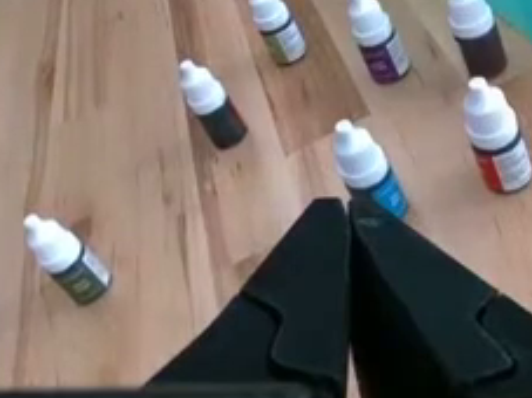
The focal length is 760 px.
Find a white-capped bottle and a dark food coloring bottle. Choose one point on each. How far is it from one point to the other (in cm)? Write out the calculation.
White-capped bottle: at (275, 22), depth ≈ 39.4 cm
Dark food coloring bottle: at (207, 99), depth ≈ 36.1 cm
Difference in the image plane ≈ 5.1 cm
Depth difference = 39.4 − 36.1 = 3.3 cm
Straight-line distance = √(difference in the image plane² + depth difference²) = √(5.1² + 3.3²) = 6.1 cm
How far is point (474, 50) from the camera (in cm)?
32.8
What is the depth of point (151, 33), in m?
0.501
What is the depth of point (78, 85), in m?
0.489
